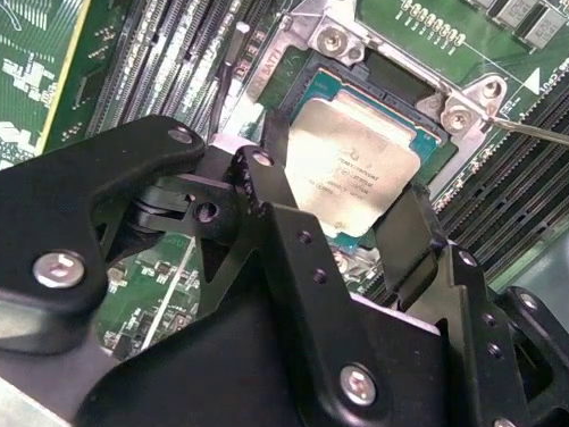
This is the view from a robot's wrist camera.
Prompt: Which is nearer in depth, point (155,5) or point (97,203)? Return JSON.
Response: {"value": "point (97,203)"}

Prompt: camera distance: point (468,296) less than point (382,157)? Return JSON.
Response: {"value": true}

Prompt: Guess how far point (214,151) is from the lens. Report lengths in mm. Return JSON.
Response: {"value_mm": 118}

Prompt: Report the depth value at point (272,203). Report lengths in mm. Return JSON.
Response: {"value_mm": 91}

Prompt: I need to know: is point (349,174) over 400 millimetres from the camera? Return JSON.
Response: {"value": false}

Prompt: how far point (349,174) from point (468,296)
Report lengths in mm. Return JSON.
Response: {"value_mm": 59}

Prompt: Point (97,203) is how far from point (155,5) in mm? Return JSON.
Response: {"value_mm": 78}

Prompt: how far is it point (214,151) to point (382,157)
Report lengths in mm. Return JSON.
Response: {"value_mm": 53}

